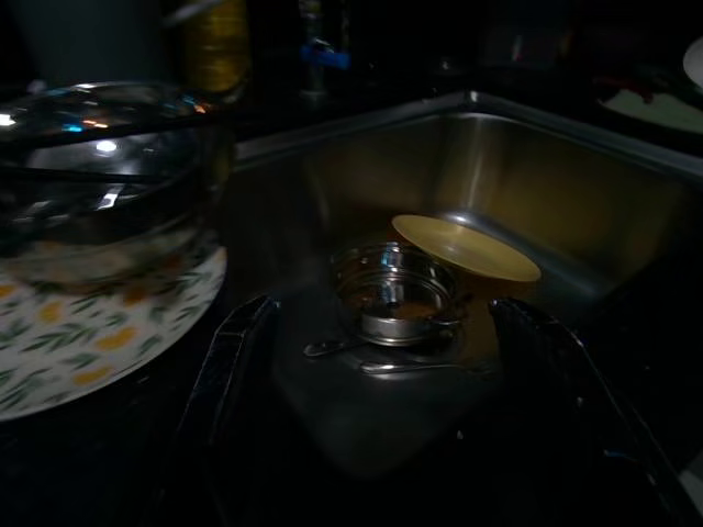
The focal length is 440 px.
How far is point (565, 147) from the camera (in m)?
0.579
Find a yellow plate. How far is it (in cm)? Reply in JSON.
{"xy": [459, 246], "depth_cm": 67.0}
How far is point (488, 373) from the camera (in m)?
0.511
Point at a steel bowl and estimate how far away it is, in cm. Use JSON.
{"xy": [93, 211], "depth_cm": 20.5}
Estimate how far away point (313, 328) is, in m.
0.549
